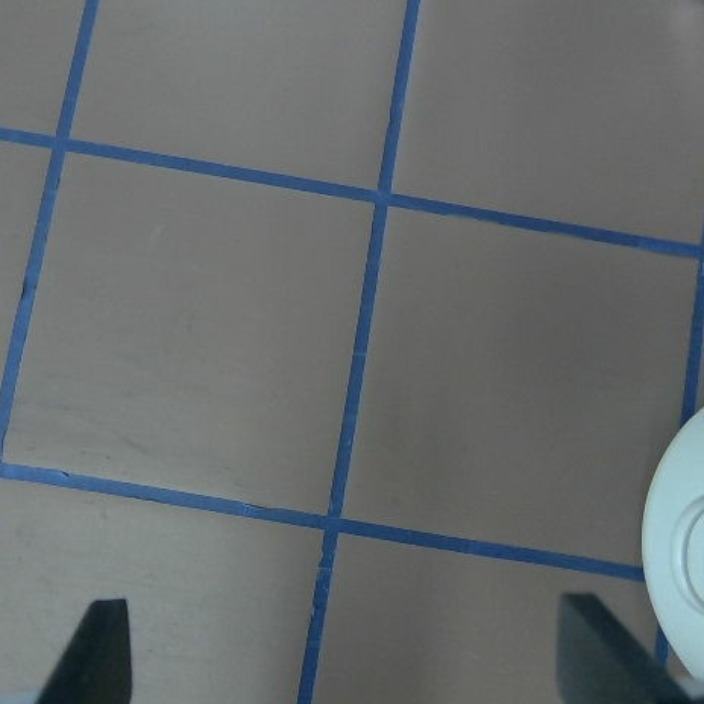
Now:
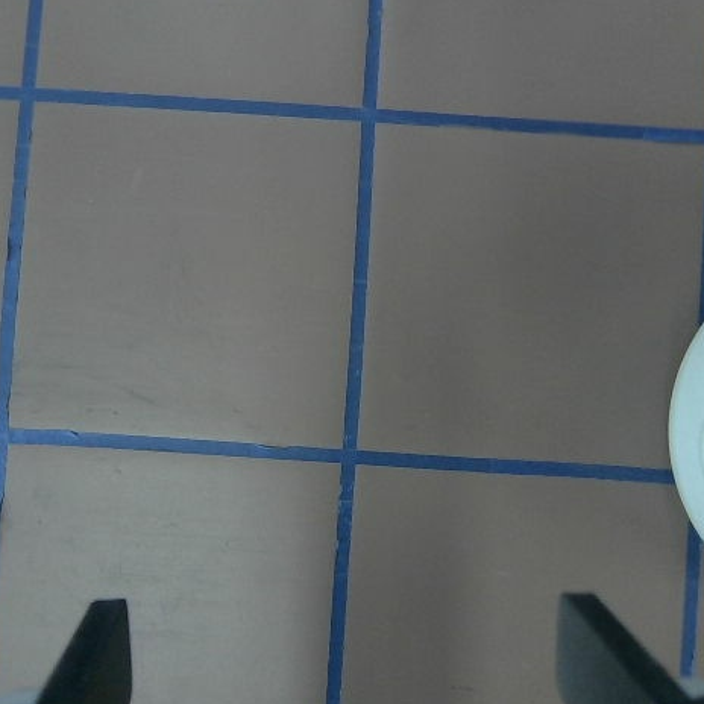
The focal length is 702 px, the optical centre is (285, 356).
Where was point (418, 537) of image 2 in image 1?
[392, 611]
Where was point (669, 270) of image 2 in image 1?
[655, 374]
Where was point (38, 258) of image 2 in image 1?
[51, 300]
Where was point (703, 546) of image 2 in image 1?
[669, 647]
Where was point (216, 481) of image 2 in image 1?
[199, 536]
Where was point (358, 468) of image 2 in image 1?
[341, 536]
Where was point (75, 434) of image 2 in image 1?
[65, 475]
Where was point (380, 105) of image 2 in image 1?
[393, 190]
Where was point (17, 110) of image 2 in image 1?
[48, 157]
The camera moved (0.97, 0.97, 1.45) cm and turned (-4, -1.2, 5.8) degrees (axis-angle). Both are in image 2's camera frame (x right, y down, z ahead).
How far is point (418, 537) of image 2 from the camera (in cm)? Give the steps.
In image 1: (392, 611)
Lens distortion: small
With the camera's turn undone = (392, 611) rotated by (4, 1.2, -5.8) degrees = (427, 545)
Disparity in x = 427 − 418 = 9 px, too small to triangulate
Depth ≈ 48.2 cm
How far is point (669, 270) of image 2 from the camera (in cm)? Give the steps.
In image 1: (655, 374)
Lens distortion: small
With the camera's turn undone = (655, 374) rotated by (4, 1.2, -5.8) degrees = (672, 286)
Disparity in y = 286 − 270 = 16 px
Pixels from centre = 286 − 356 = -70 px
Depth = (focal length × move down − pixels from centre × move ahead) ÷ disparity = (702 × 0.97 − (-70) × 1.45) ÷ 16 = (680.94 − (-101.5)) ÷ 16 = 782.44 ÷ 16 = 48.9 cm
